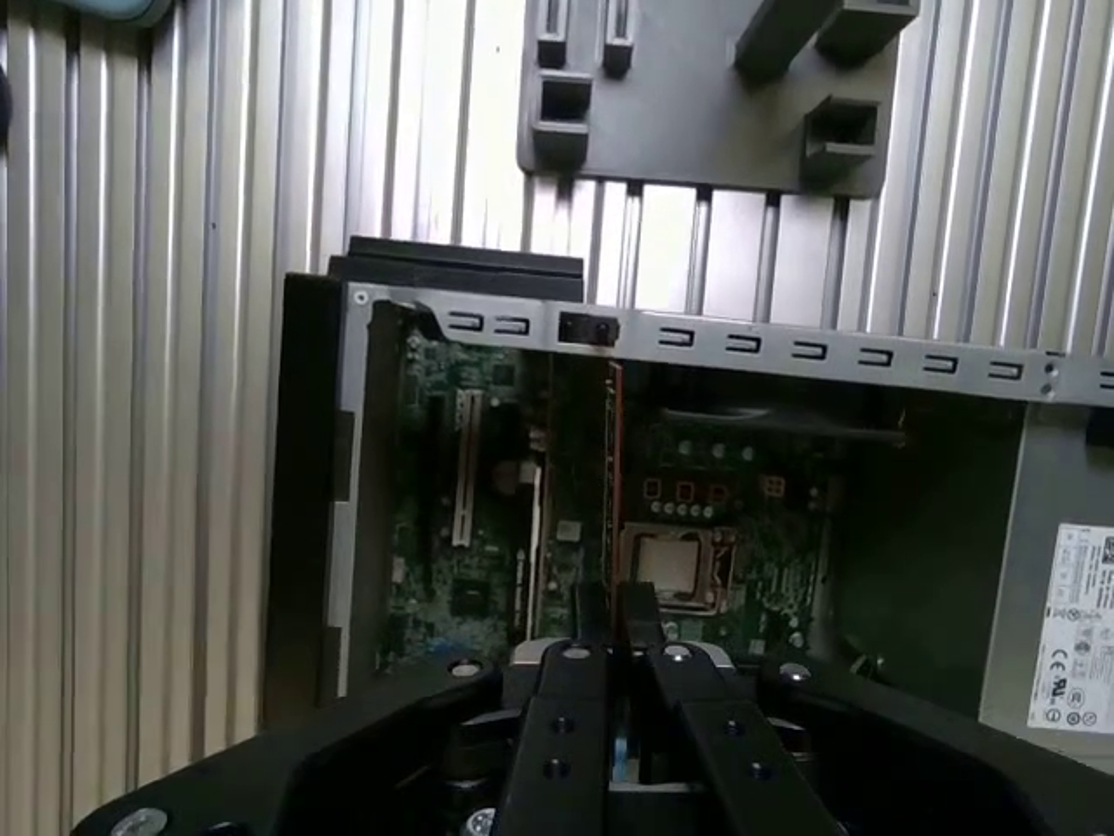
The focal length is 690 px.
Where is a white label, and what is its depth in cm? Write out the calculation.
Pixel: (1080, 629)
Edges: (1070, 731), (1085, 524)
Size in the image = sqrt((1085 - 1070)^2 + (731 - 524)^2) = 208 px
Real size: about 7.9 cm
Distance from the camera = focal length * real size / size in the image = 690 * 7.9 / 208 = 26.2 cm
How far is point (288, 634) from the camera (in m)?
0.236
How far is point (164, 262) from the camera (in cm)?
38.6
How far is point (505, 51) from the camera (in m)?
0.377
